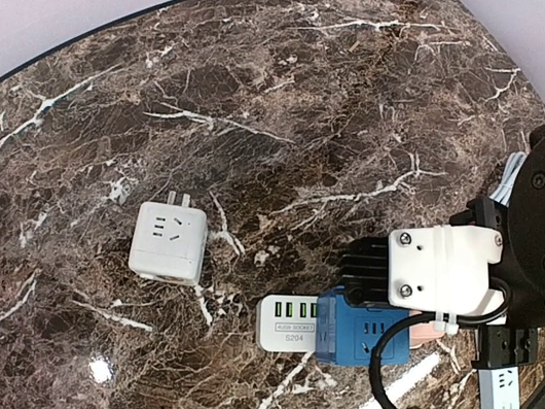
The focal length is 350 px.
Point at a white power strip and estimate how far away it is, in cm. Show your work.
Pixel: (285, 316)
Opposite edges: (285, 352), (287, 296)
Size in the image = √((287 − 285)² + (352 − 296)²) = 56 px
Real size ≈ 4.8 cm
Distance from the camera = focal length × real size / size in the image = 350 × 4.8 / 56 = 30.0 cm
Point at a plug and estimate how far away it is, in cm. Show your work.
Pixel: (169, 242)
Opposite edges: (162, 280), (175, 205)
Size in the image = √((175 − 162)² + (280 − 205)²) = 76 px
Real size ≈ 6.1 cm
Distance from the camera = focal length × real size / size in the image = 350 × 6.1 / 76 = 28.1 cm
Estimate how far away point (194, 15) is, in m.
0.402
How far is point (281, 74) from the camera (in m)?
0.396
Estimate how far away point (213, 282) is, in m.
0.324
